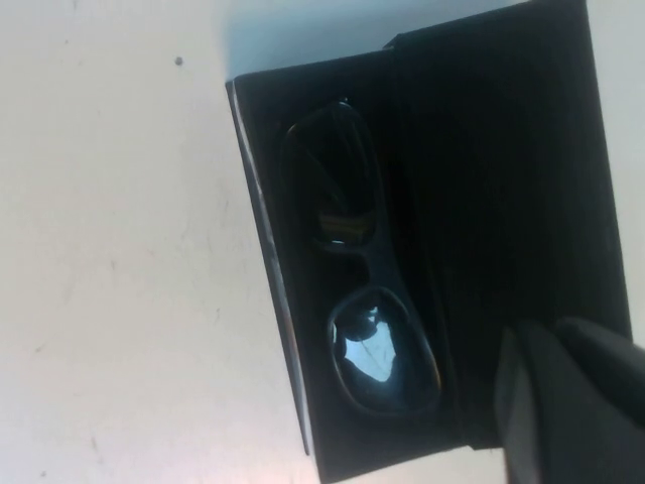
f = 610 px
* **the spot at pixel (x=237, y=260) camera depth:** 26.9 centimeters
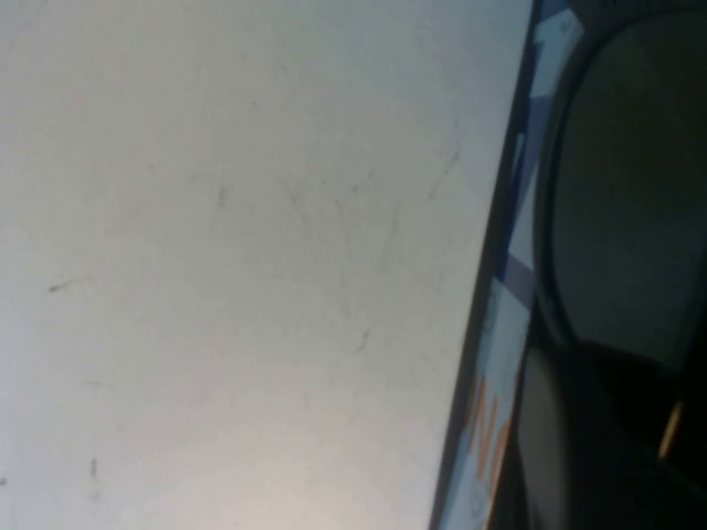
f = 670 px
* **the spot at pixel (x=201, y=363) camera depth:** 16.4 centimeters
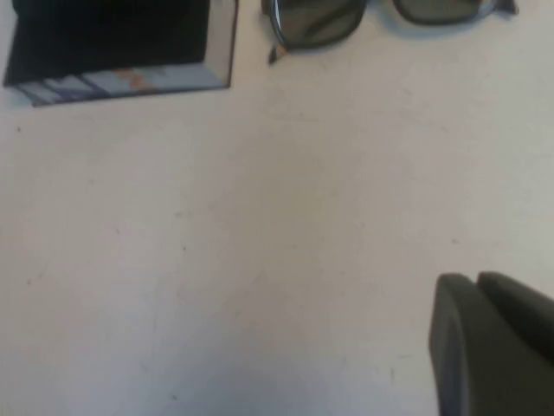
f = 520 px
* **the case at pixel (x=117, y=45) camera depth:** 36.9 centimeters
